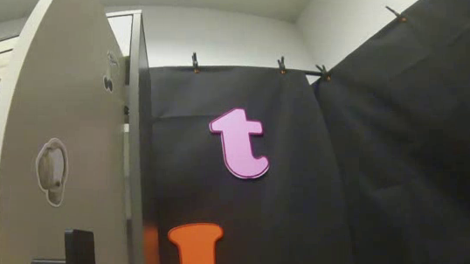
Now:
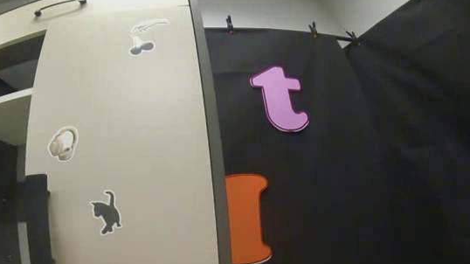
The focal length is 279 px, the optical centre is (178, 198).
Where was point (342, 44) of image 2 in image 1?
[310, 79]
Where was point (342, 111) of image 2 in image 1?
[304, 153]
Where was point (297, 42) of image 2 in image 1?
[263, 80]
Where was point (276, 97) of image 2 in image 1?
[235, 142]
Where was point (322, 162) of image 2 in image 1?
[281, 207]
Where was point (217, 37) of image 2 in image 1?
[183, 76]
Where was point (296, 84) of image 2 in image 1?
[258, 127]
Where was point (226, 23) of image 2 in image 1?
[192, 60]
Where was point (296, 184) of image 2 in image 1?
[252, 230]
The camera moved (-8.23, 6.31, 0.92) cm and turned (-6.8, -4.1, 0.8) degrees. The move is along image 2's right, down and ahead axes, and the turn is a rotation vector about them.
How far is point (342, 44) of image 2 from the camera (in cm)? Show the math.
Same point in image 1: (310, 79)
Lens distortion: too large to triangulate
Estimated depth ~ 94.2 cm
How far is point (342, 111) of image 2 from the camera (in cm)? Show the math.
Same point in image 1: (304, 153)
Lens distortion: too large to triangulate
Estimated depth ~ 86.4 cm
